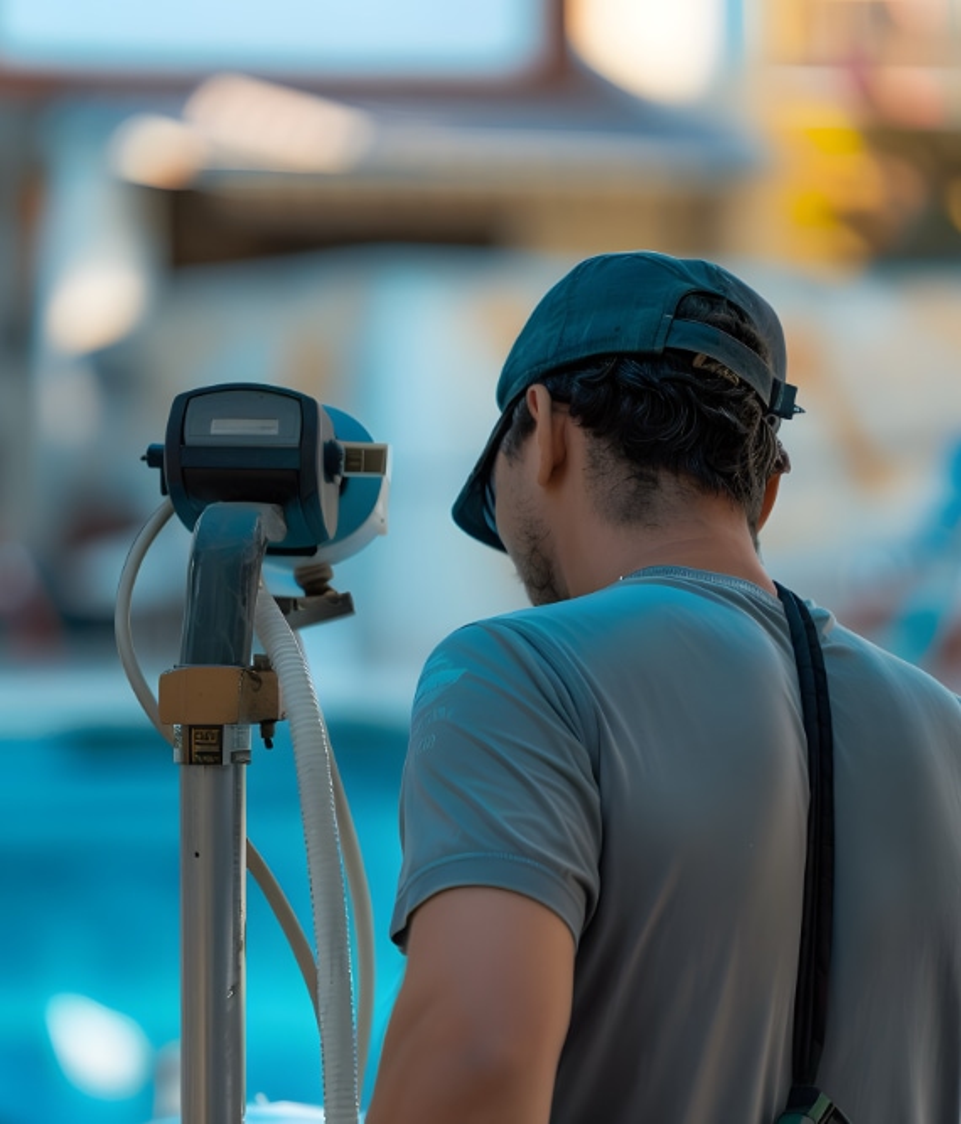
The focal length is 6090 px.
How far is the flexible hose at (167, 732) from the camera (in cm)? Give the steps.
Edges: (157, 508), (316, 1017)
Real span ≈ 37.5 cm
Span in the image = √((316 − 157)² + (1017 − 508)²) = 533 px
Depth = focal length × real span ÷ span in the image = 6090 × 37.5 ÷ 533 = 428.5 cm
